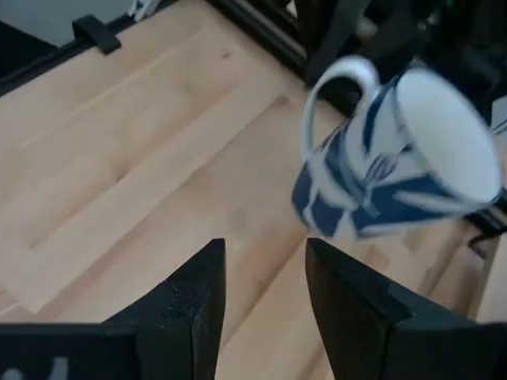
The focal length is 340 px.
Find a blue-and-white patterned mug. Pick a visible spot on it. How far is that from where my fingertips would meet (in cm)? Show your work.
Where the fingertips would meet: pixel (271, 249), depth ≈ 10.9 cm
Blue-and-white patterned mug: pixel (402, 172), depth ≈ 16.9 cm
Ahead = object depth - fingertip depth = 16.9 - 10.9 = 6.0 cm
Right of the fingertips ≈ 7.2 cm
Down from the fingertips ≈ -2.8 cm
Total distance = √(ahead² + right² + down²) = √(6.0² + 7.2² + (-2.8)²) = 9.8 cm
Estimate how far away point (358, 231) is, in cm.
21.5
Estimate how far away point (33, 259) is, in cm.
30.0
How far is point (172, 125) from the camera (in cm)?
39.3
